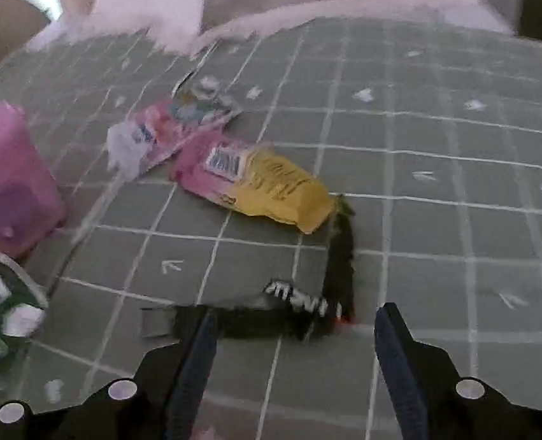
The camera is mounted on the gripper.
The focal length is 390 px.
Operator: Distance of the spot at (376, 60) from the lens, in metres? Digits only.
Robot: 0.363
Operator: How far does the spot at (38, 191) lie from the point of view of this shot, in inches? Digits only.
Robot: 9.4
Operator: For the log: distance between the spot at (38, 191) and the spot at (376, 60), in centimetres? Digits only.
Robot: 32.6
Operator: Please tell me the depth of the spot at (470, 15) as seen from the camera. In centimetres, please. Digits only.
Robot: 43.7
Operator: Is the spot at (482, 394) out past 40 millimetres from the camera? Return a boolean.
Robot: true
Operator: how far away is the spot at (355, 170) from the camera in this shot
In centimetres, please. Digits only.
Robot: 26.4
